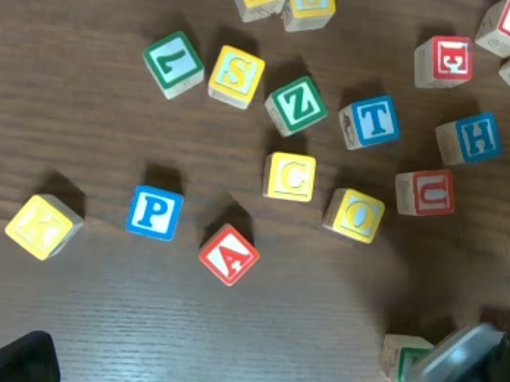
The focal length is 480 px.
The blue block @ (155, 206) lies to the gripper's left.
The remaining forward travel before the fingers are even with the blue block @ (155, 206) is 200mm.
The scene depth at the yellow block @ (291, 171) is 319mm.
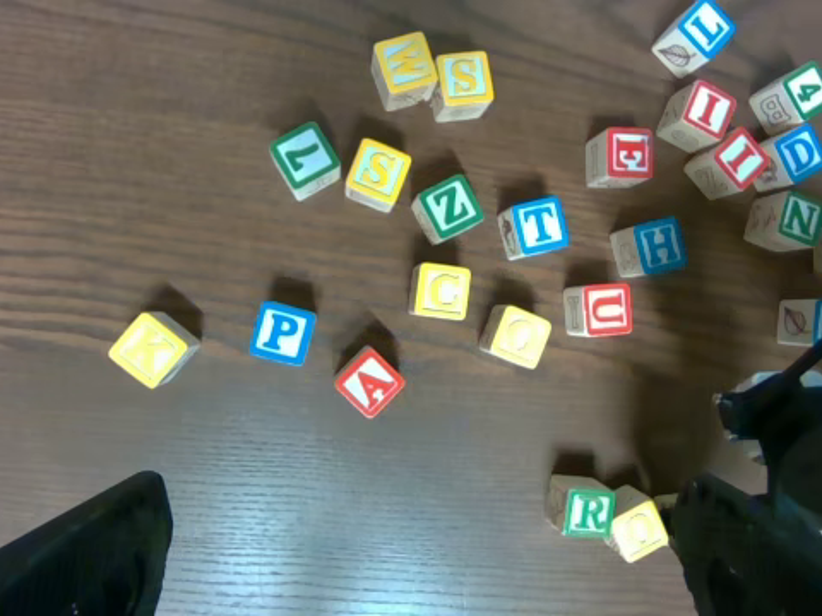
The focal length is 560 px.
The yellow block @ (442, 281) lies to the gripper's right.
The remaining forward travel before the fingers are even with the yellow block @ (442, 281) is 223mm.
The scene depth at the blue block @ (283, 325) is 307mm.
